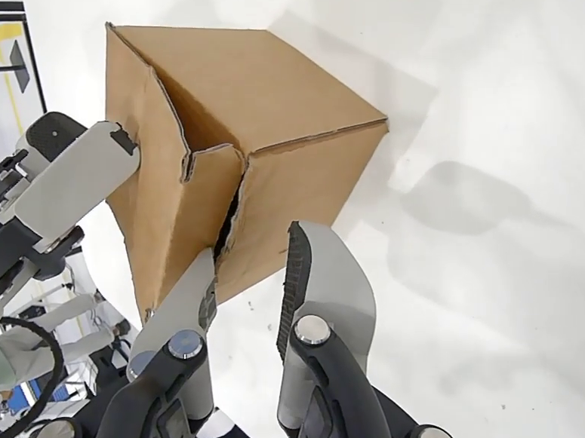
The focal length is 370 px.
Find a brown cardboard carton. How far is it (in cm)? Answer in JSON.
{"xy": [252, 139], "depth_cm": 10.8}
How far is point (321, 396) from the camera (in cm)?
7.3
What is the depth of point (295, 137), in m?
0.116
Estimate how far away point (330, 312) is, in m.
0.091
